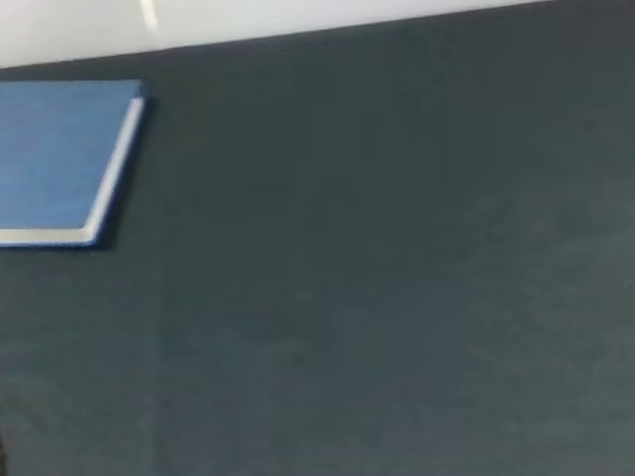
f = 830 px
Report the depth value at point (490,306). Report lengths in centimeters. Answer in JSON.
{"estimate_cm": 44.7}
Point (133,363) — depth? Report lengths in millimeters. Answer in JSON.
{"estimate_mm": 439}
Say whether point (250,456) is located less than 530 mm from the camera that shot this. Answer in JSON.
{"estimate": true}
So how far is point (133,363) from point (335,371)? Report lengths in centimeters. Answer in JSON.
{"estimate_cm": 10.8}
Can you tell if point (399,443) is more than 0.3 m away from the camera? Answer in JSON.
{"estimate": true}
